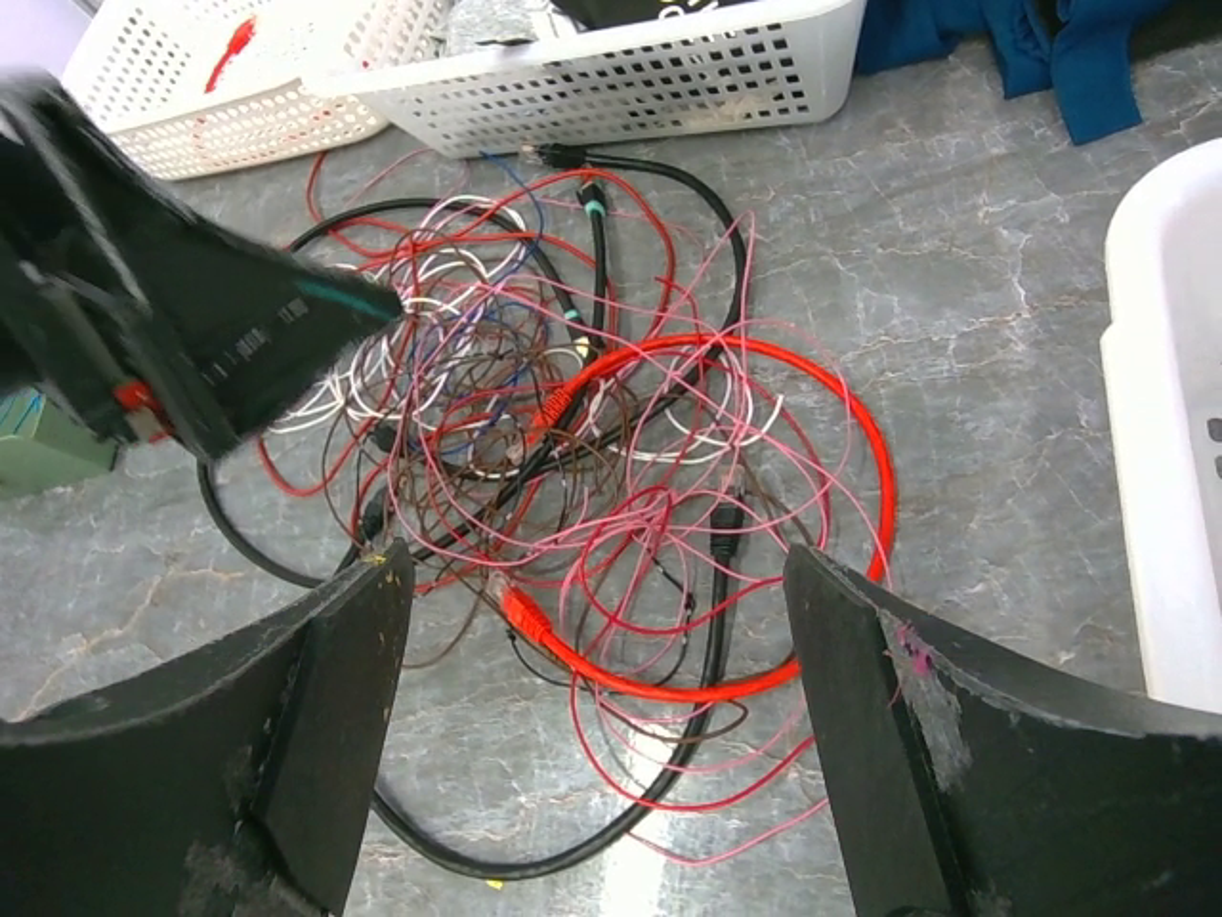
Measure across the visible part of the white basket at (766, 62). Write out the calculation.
Actual span ≈ 28.1 cm
Opposite edges: (365, 102), (854, 55)
Span in pixels = √((854 - 365)² + (102 - 55)²) = 491 px
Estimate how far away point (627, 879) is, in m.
0.307
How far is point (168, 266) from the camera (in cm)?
19.7
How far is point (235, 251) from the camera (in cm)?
21.0
